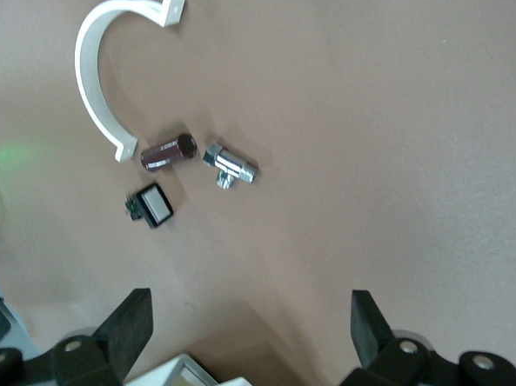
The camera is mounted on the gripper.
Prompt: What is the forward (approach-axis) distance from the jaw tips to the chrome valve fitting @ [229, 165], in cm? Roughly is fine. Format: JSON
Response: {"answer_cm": 20}

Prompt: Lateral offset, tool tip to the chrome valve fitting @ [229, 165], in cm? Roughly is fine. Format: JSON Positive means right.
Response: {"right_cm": -4}

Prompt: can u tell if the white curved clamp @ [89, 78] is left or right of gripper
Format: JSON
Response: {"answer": "left"}

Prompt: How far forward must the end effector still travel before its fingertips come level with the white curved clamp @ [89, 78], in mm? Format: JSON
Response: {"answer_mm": 229}

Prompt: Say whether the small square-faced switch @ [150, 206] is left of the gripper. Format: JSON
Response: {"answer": true}

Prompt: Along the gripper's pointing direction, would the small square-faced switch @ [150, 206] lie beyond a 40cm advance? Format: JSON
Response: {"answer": false}

